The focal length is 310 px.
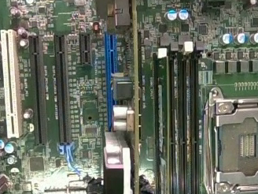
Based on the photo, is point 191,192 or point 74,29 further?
point 191,192

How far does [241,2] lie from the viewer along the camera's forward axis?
26.6cm

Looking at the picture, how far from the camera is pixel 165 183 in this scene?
270mm

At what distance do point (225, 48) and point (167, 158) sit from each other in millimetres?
105

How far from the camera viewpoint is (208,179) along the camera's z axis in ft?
0.900

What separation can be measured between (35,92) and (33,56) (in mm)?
30

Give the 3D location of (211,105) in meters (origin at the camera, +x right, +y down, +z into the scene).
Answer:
(0.070, 0.008, 0.269)

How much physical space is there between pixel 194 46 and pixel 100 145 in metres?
0.112

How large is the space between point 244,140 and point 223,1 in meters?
0.118

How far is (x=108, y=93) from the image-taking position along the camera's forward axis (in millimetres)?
257

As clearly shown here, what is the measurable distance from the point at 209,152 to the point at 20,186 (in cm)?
16.5

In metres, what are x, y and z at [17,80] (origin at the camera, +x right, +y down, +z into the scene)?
(-0.091, -0.013, 0.246)

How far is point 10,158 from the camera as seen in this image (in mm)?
253

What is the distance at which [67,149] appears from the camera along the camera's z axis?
249 mm

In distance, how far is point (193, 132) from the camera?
26.7 cm

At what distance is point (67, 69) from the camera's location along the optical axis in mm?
255

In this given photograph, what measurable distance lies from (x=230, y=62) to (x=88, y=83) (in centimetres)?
11.9

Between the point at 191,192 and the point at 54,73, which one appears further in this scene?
the point at 191,192

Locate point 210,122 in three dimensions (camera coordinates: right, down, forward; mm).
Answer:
(69, 22, 270)

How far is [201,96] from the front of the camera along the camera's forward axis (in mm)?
268
